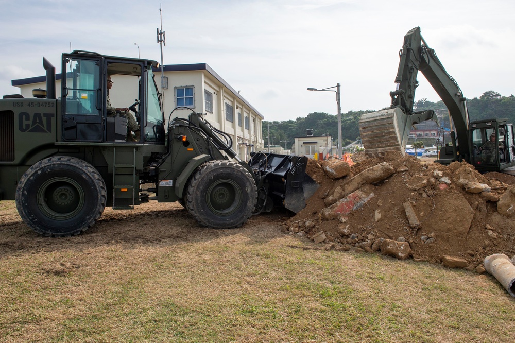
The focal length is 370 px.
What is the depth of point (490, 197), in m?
5.715
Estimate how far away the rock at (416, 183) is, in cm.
612.5
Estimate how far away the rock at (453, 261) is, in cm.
461.3
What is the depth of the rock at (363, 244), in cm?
535.5
